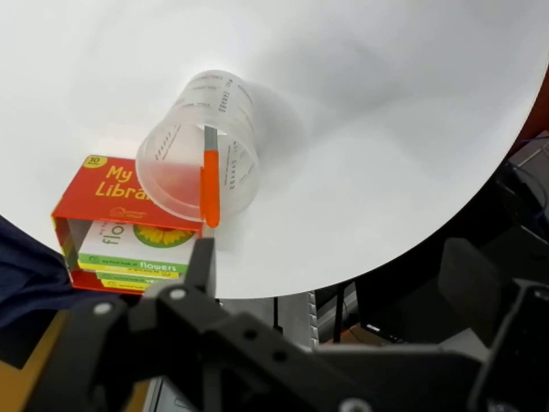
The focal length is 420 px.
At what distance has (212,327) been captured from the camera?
0.093 metres

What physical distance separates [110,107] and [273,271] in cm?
29.9

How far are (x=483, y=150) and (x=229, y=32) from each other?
0.900 feet

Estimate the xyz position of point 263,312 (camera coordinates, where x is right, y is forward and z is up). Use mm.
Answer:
(-42, 1624, -413)

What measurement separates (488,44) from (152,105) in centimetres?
30.0

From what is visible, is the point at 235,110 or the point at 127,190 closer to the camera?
the point at 235,110

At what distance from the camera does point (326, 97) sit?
0.392 m

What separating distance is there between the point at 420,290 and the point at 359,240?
67.0cm

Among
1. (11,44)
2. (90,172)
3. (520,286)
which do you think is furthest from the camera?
(90,172)

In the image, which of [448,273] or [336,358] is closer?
[336,358]

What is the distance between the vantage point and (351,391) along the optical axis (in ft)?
0.242

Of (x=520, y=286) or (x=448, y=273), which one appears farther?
(x=448, y=273)

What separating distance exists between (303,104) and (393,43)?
9.1 cm

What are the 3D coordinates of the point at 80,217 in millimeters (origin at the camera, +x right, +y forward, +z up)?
(-174, 367, -10)

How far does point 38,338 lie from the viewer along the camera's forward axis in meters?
1.453

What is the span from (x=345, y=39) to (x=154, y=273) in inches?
10.62

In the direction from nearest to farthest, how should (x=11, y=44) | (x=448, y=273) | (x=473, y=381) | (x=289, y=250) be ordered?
1. (x=473, y=381)
2. (x=448, y=273)
3. (x=11, y=44)
4. (x=289, y=250)

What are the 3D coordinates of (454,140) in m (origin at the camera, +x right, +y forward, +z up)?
(0.176, 0.426, 0.064)

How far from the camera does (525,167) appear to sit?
1254 millimetres

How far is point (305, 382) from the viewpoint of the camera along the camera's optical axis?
76 millimetres

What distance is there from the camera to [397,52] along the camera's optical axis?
14.42 inches

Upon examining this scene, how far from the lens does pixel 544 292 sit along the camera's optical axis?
0.394 feet

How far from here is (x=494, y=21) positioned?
0.351 metres
